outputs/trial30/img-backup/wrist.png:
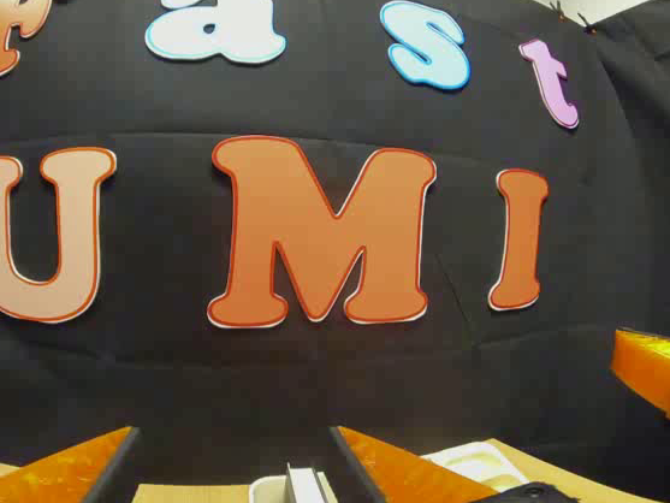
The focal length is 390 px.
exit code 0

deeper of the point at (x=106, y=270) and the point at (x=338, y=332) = point at (x=338, y=332)
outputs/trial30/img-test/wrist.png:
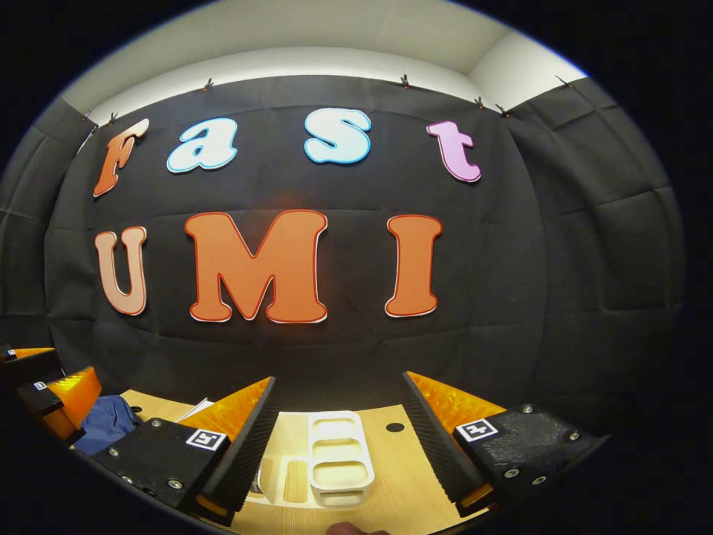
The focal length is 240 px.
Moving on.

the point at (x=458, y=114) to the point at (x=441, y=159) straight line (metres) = 0.292
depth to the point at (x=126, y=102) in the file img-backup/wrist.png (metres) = 0.498
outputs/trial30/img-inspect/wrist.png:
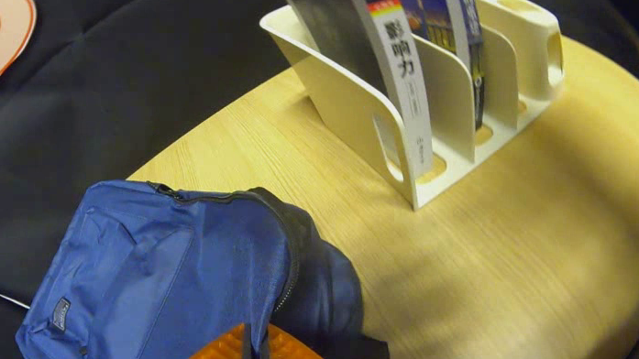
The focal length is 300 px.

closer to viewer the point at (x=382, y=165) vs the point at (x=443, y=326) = point at (x=443, y=326)
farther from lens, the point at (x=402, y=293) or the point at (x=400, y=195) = point at (x=400, y=195)
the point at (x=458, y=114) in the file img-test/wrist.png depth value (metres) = 0.640
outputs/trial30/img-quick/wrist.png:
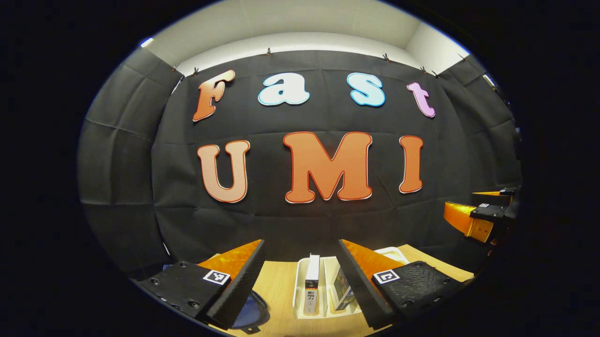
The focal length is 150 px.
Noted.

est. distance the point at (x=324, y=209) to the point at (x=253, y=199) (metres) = 0.311
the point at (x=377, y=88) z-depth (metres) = 0.590
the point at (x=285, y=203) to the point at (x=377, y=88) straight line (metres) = 0.800
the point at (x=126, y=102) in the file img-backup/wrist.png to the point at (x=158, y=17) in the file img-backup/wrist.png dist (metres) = 0.211
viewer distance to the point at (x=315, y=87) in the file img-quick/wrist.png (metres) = 0.607
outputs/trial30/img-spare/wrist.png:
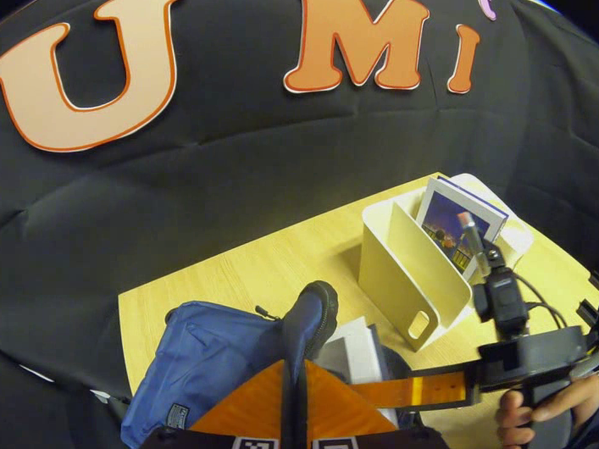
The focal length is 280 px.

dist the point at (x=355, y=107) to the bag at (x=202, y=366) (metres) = 0.586
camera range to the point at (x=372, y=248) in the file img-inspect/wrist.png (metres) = 0.277
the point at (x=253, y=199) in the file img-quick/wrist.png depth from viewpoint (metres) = 0.628
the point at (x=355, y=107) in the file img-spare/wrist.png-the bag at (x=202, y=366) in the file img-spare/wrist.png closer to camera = bag at (x=202, y=366) in the file img-spare/wrist.png
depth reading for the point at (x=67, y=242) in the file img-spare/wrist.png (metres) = 0.375
